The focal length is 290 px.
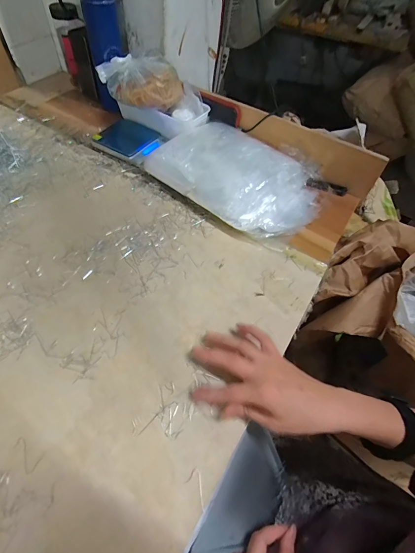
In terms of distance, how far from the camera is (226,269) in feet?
1.471

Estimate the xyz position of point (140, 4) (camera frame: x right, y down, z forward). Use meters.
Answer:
(-0.126, -0.509, 0.548)

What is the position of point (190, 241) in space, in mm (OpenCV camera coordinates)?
(-27, -56, 475)

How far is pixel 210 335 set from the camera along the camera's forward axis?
36.1cm

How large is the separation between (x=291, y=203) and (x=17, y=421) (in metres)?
0.482

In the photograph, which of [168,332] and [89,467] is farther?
[168,332]

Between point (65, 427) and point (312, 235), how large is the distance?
45.0 centimetres

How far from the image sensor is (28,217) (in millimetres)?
471

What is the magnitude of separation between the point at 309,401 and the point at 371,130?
174.8 cm

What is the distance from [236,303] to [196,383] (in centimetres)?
12.7

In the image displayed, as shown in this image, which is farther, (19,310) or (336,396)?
(19,310)

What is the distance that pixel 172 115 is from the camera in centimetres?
57.8

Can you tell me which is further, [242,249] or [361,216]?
[361,216]

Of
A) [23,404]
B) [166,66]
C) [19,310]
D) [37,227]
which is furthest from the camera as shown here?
[166,66]

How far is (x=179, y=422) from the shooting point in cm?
32.3

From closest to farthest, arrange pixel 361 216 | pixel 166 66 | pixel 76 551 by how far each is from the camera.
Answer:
pixel 76 551, pixel 166 66, pixel 361 216

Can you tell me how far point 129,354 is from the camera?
0.360 metres

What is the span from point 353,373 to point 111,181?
0.686 meters

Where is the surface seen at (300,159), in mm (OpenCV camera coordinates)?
(175, -221, 552)

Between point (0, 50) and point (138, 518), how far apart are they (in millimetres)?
888

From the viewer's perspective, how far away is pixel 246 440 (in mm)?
334

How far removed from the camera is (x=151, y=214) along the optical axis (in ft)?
1.648

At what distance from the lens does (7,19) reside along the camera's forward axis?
0.617 metres
